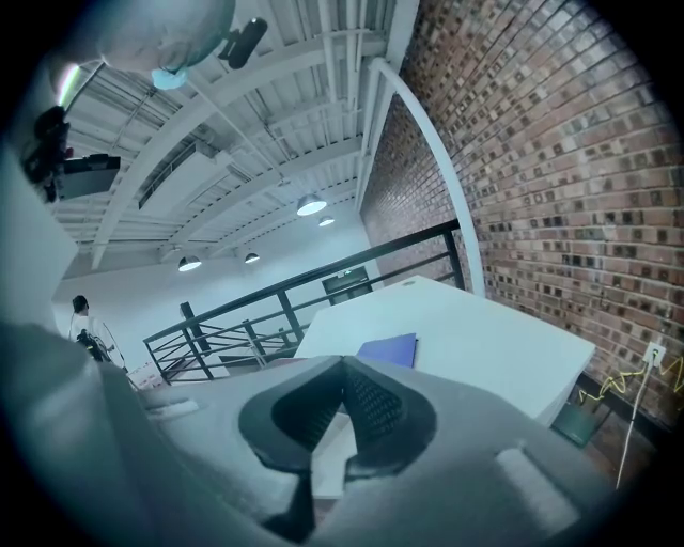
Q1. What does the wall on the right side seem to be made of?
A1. The wall on the right seems to be made of brick.

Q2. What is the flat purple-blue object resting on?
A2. The white tabletop

Q3. Please tell me the depth of the notebook @ (390, 349) as seen from the camera. Give it in centimeters.
A3. Maybe 34.6 cm.

Q4. Does the point at (431, 153) or the point at (478, 223) sit farther from the camera?
A4. The point at (431, 153) is deeper.

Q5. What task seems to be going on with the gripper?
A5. The gripper seems to be reaching toward a flat purple-blue item, perhaps to pick it up.

